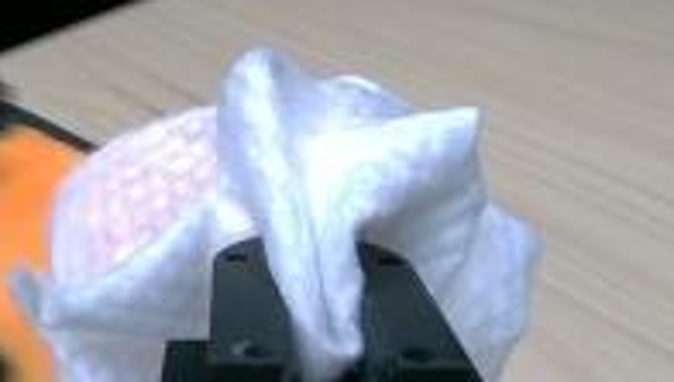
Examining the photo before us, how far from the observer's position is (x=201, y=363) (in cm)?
8.3

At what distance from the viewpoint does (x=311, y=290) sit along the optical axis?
0.09m

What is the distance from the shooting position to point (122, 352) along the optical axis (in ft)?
0.34

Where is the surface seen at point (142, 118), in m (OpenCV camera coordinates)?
(-0.112, -0.041, 0.421)

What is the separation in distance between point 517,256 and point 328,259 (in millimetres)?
46

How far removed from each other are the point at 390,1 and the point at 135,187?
0.44 meters

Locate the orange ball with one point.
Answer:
[1, 332]

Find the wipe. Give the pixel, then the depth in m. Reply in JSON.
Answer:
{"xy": [311, 208], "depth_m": 0.097}

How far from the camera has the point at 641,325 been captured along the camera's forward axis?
0.28 metres

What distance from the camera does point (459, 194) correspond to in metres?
0.11

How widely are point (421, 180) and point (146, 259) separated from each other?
0.04m

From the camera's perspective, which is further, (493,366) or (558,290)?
(558,290)

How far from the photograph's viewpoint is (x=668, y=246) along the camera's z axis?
319 mm

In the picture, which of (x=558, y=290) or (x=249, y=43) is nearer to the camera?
(x=558, y=290)

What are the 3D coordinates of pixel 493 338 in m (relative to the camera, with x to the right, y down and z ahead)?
(0.025, 0.025, 0.128)

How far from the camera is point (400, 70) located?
1.496 ft

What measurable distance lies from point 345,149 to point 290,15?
448mm

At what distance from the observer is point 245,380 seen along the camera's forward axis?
0.07 meters

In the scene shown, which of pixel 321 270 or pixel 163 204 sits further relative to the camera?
pixel 163 204
